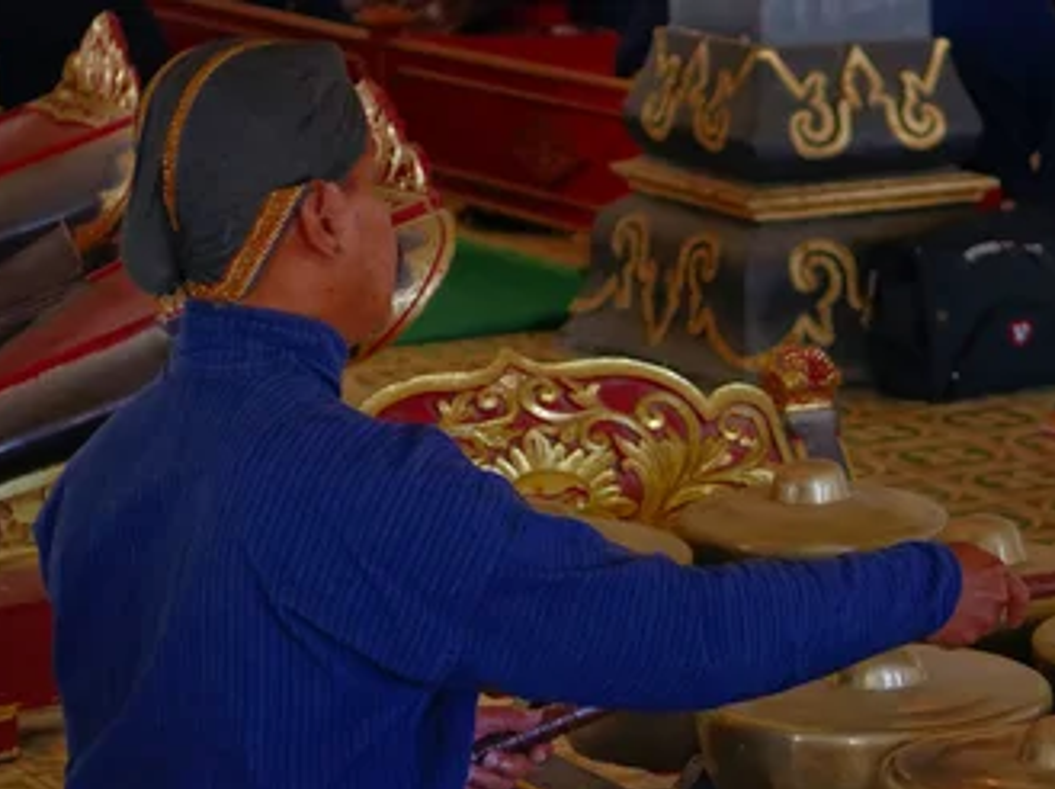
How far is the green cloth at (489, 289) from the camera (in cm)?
664.8
